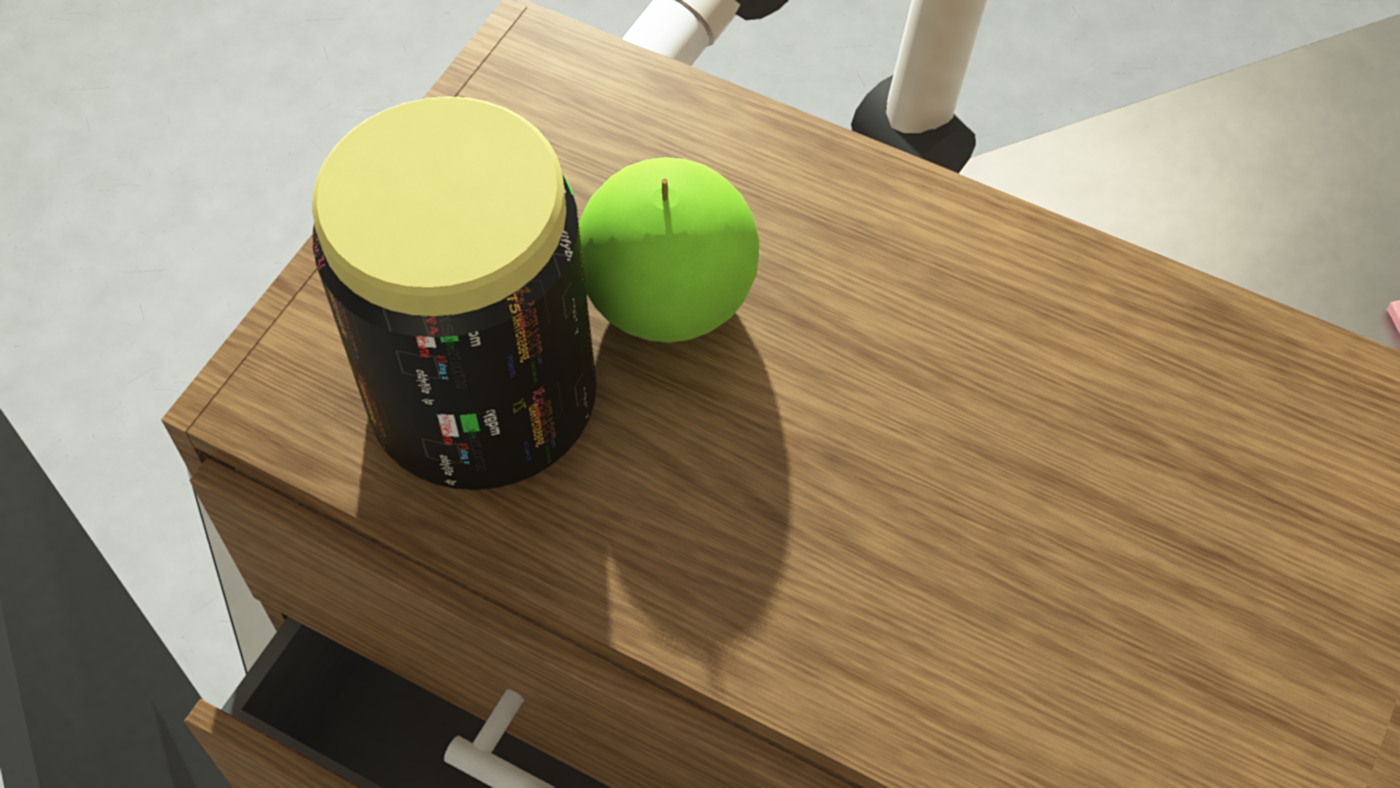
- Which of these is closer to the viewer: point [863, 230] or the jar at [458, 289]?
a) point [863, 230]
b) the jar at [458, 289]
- b
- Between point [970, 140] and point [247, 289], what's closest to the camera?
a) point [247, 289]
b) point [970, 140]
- b
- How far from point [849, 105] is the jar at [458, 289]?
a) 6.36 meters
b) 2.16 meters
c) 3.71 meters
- b
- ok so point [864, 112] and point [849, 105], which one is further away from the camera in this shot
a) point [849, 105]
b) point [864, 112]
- a
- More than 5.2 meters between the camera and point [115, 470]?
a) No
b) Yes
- a
